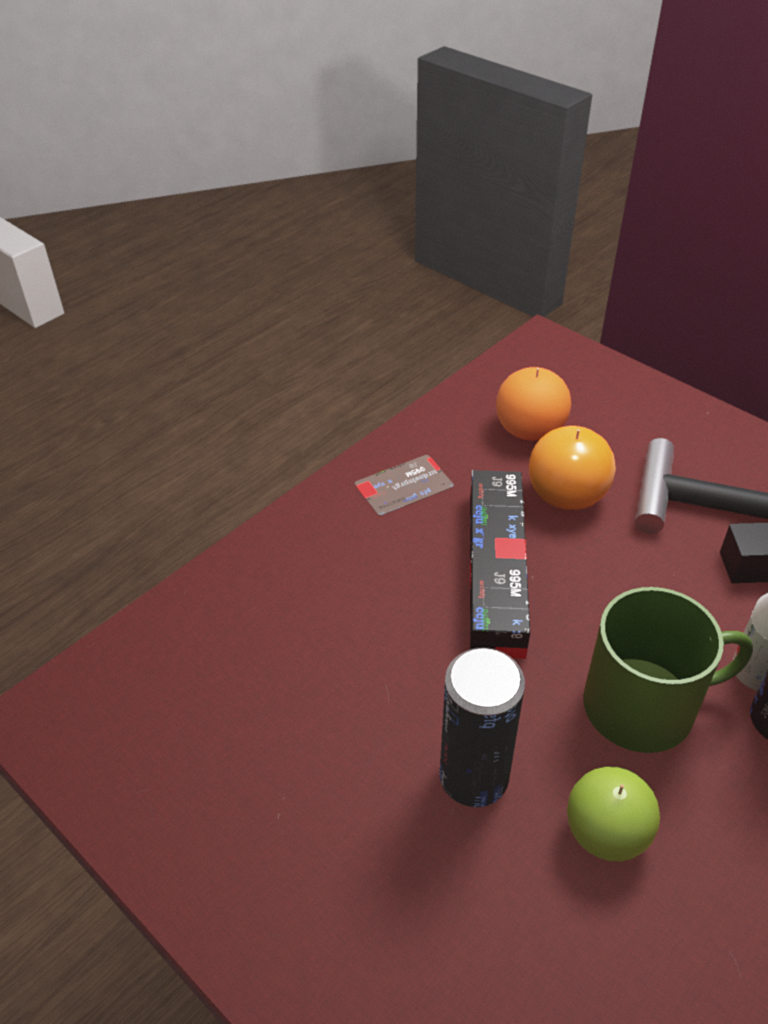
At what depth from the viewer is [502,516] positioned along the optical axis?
87.2 cm

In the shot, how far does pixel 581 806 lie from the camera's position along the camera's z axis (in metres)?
0.662

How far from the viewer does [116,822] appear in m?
0.708

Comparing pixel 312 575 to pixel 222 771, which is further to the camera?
pixel 312 575

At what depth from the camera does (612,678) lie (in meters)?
0.706

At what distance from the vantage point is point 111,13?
8.720 feet

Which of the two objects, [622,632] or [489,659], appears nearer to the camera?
[489,659]

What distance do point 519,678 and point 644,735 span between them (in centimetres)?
15.5

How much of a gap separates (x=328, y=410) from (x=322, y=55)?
4.235 feet

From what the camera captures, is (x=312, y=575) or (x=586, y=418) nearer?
(x=312, y=575)

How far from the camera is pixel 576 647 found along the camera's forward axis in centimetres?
81.5

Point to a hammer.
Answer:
(686, 491)

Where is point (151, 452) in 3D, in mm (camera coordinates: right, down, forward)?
(-536, -137, 2201)

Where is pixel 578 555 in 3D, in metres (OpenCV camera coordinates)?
(0.181, 0.040, 0.888)

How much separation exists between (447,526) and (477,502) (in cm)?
4.6

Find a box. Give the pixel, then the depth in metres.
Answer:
(498,564), 0.832 metres

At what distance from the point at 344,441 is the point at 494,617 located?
1463 mm

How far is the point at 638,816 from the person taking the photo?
2.130 feet

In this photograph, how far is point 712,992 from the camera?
24.47 inches
